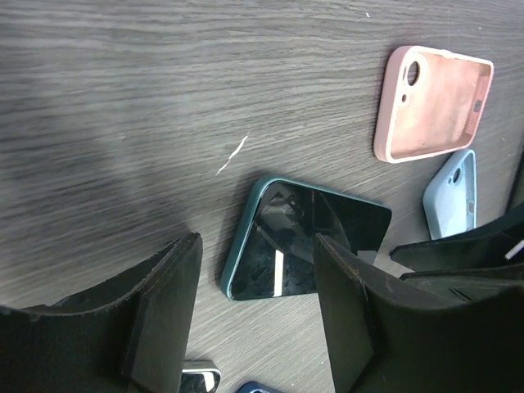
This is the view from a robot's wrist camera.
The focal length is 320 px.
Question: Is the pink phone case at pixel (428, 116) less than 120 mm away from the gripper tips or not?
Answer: no

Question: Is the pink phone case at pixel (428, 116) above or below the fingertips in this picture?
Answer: above

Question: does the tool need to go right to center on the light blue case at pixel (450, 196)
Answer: yes

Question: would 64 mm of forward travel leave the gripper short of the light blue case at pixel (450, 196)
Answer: yes

